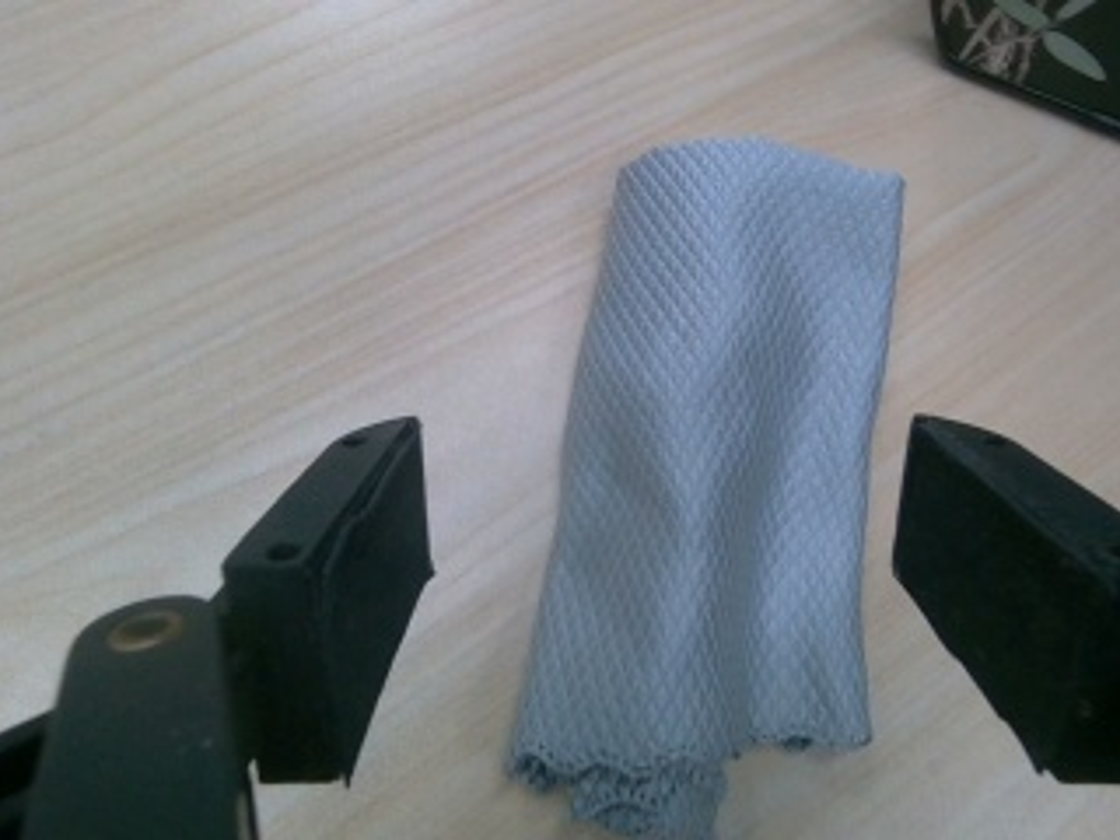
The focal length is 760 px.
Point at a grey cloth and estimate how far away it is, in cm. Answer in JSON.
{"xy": [698, 663], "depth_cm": 13.5}
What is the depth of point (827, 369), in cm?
16.9
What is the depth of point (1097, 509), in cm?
7.5
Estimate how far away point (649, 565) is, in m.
0.142
